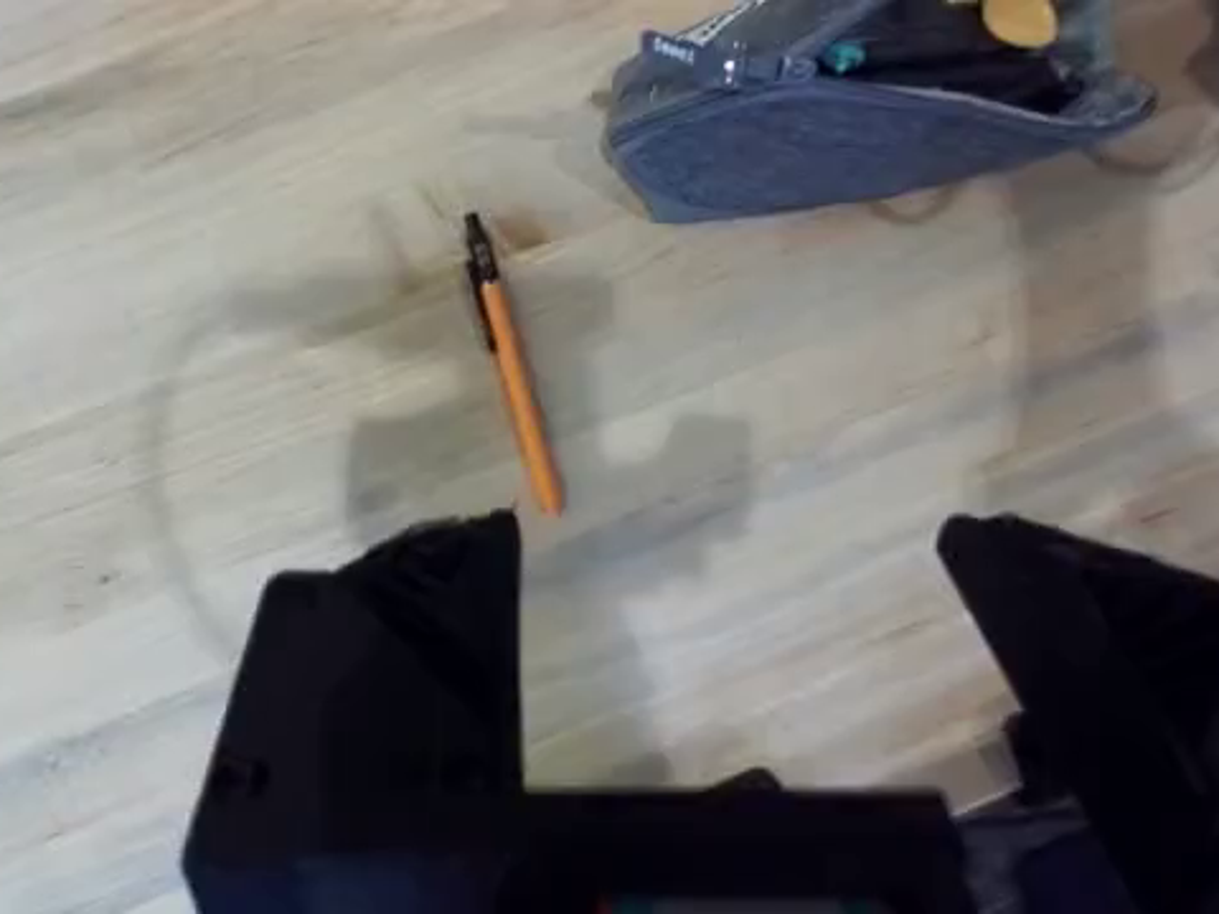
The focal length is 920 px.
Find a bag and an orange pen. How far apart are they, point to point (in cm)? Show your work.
Bag: at (874, 128), depth ≈ 37.2 cm
Orange pen: at (514, 369), depth ≈ 43.6 cm
Offset across the image ≈ 17.1 cm
Depth offset = 43.6 - 37.2 = 6.4 cm
Straight-line distance = √(offset across the image² + depth offset²) = √(17.1² + 6.4²) = 18.3 cm
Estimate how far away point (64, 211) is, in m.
0.412
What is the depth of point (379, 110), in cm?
42.5
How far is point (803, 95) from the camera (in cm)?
35.8
